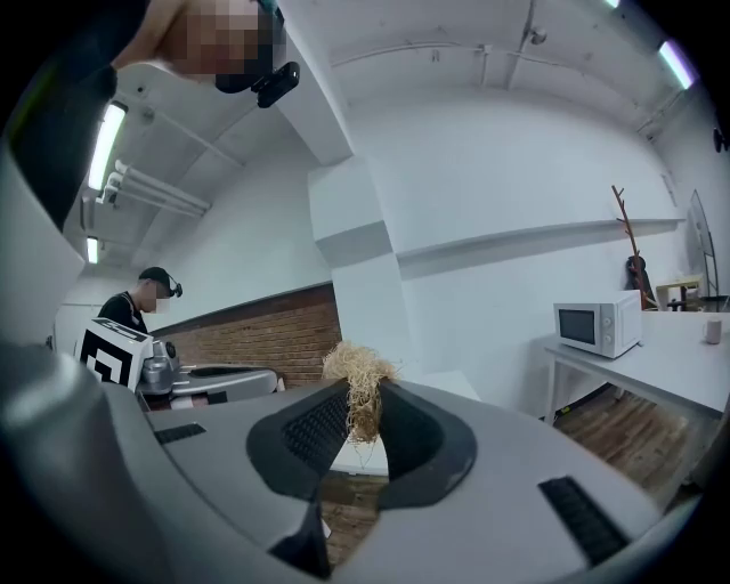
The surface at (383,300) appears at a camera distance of 97.9 cm.
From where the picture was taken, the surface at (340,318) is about 103.6 cm away.
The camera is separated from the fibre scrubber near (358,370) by 10.1 cm.
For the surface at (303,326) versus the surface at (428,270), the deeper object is the surface at (303,326).
